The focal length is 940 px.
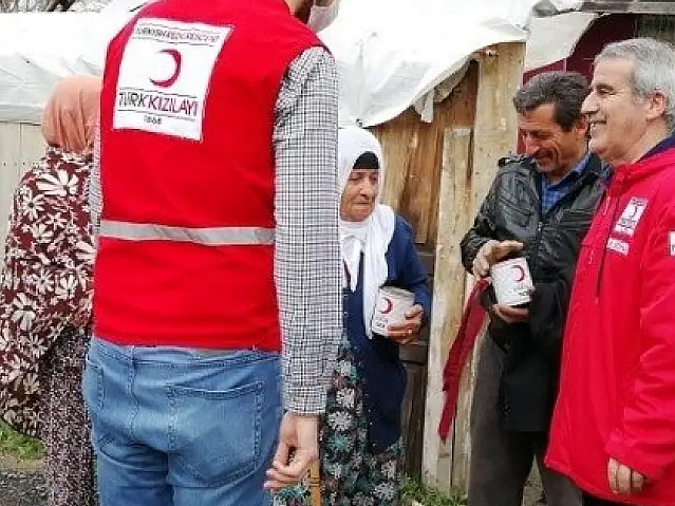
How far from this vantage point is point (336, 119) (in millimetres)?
2016

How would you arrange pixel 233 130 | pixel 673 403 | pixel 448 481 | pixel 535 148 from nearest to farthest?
pixel 233 130 < pixel 673 403 < pixel 535 148 < pixel 448 481

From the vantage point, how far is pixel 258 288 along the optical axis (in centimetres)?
205

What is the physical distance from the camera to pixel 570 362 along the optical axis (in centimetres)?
284

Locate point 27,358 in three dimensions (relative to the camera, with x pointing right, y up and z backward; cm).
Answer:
(-118, -40, -356)

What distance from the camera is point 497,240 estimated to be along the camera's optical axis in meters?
3.58

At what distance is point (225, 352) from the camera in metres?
2.05

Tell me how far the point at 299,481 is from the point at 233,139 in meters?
0.75

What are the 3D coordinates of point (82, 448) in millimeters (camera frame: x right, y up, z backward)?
(-995, -764, -3655)

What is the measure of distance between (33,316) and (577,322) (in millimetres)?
1968

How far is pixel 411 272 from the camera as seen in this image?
3.78 m

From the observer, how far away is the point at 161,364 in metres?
2.04

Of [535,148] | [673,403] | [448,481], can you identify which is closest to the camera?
[673,403]

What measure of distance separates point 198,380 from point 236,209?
1.25 feet

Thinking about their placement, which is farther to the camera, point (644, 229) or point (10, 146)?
point (10, 146)

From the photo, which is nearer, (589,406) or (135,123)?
(135,123)

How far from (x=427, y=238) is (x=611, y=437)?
6.90 feet

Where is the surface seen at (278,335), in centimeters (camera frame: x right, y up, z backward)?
(-13, -19, -212)

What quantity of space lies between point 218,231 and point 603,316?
48.7 inches

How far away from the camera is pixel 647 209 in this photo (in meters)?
2.57

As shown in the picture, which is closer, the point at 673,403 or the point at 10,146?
the point at 673,403

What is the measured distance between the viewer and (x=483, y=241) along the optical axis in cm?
368

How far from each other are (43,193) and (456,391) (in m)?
1.88
